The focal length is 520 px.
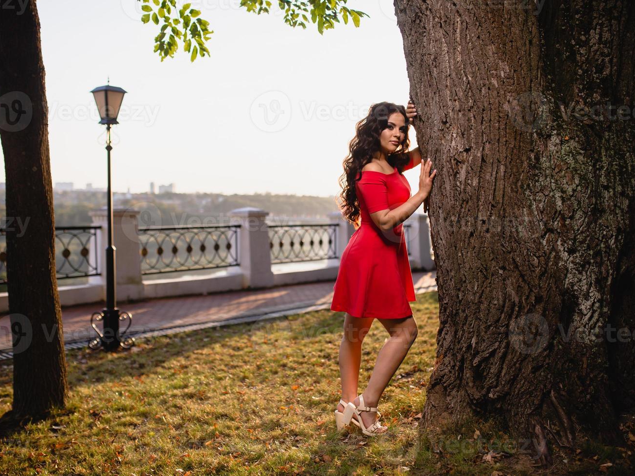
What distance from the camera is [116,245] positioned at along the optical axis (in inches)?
365

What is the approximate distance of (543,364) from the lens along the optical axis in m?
2.70

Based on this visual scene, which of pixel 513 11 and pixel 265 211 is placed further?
pixel 265 211

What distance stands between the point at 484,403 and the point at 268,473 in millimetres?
1264

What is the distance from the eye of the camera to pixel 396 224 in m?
3.06

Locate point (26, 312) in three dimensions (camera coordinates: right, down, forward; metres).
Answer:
(-2.19, 0.56, 3.83)

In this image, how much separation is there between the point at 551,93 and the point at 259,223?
28.9 ft

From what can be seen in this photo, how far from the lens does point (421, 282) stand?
38.0ft

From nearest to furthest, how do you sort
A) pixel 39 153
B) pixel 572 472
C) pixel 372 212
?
pixel 572 472 → pixel 372 212 → pixel 39 153

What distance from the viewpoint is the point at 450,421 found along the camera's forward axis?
2.95 m

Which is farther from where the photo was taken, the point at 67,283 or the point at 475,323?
the point at 67,283

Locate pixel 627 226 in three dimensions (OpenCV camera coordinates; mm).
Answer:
(1571, -58, 2651)

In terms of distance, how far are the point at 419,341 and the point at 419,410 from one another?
2.32 m

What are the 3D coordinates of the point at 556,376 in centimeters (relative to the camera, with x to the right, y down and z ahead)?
(123, 71, 269)

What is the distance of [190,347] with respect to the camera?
6266mm

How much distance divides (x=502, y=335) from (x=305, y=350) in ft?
11.0

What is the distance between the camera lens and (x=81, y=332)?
23.1ft

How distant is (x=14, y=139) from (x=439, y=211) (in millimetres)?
3078

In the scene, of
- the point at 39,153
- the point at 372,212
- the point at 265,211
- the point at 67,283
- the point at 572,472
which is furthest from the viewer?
the point at 67,283

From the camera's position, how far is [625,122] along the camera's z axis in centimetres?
269

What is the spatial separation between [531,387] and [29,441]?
3297 millimetres

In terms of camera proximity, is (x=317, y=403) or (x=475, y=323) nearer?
(x=475, y=323)

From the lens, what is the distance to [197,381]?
4.91 meters
